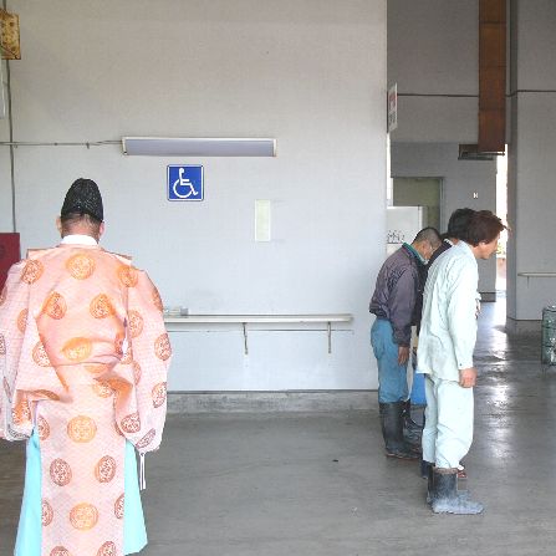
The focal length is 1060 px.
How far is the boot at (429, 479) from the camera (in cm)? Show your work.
Edge pixels: (420, 474), (467, 474)
Actual span ≈ 26.6 cm
Span in pixels = 467 - 420 = 47 px
Depth = focal length × actual span / span in pixels = 1060 × 26.6 / 47 = 599.9 cm
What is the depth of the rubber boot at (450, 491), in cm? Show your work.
Edge pixels: (430, 507), (483, 507)
Actual span ≈ 29.0 cm
Span in pixels = 483 - 430 = 53 px
Depth = focal length × actual span / span in pixels = 1060 × 29.0 / 53 = 580.0 cm
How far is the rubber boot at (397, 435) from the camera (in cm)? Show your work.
Edge pixels: (396, 402), (405, 459)
Actual span ≈ 39.1 cm
Span in pixels = √((405 - 396)² + (459 - 402)²) = 58 px
Depth = focal length × actual span / span in pixels = 1060 × 39.1 / 58 = 714.6 cm
